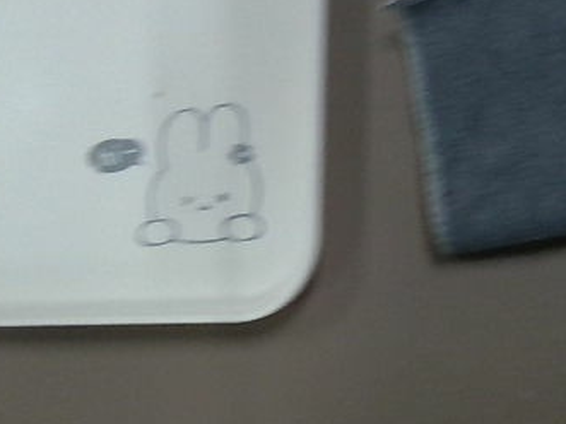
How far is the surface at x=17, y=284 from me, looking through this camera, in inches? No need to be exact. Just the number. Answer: 14
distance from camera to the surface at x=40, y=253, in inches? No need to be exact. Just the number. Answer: 14
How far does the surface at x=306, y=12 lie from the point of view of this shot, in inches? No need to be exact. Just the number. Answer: 13
